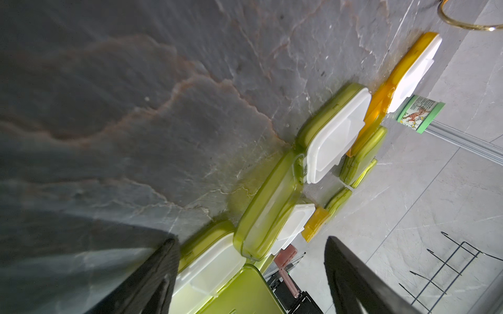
The arm brings its fingertips to the cross-marked lid located at (327, 136) by translating the gripper 0.050 m right, 0.043 m up and 0.044 m forward.
